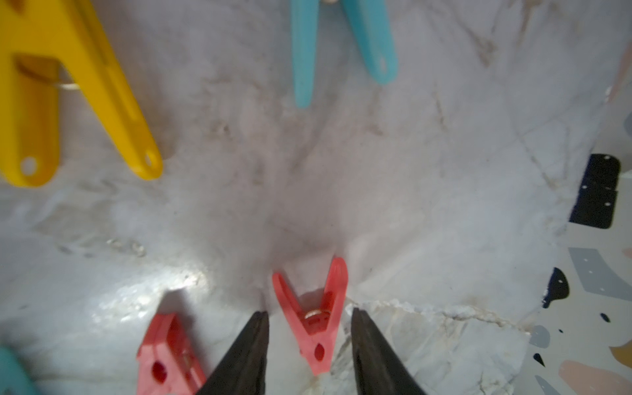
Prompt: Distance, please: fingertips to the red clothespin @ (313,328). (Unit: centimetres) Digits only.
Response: 0.3

